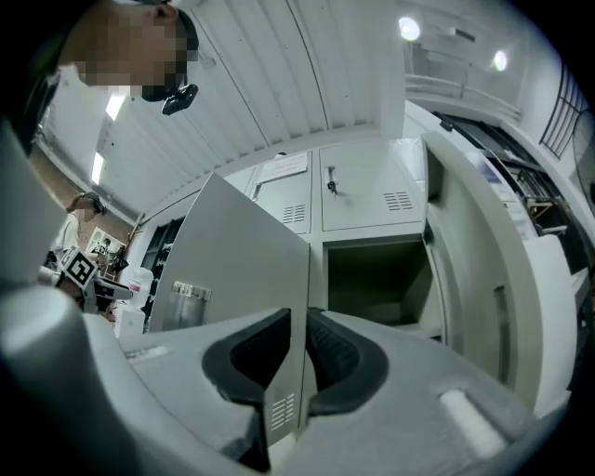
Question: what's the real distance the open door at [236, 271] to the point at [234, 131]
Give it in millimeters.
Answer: Roughly 1885 millimeters in a straight line.

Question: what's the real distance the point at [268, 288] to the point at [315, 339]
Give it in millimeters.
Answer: Roughly 133 millimeters in a straight line.

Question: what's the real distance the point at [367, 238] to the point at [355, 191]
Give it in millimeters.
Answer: Roughly 152 millimeters in a straight line.

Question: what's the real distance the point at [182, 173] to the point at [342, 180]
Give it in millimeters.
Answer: Roughly 2677 millimeters in a straight line.

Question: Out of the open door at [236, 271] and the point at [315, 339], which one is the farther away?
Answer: The open door at [236, 271] is more distant.

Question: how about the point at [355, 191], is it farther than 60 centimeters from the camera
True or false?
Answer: false

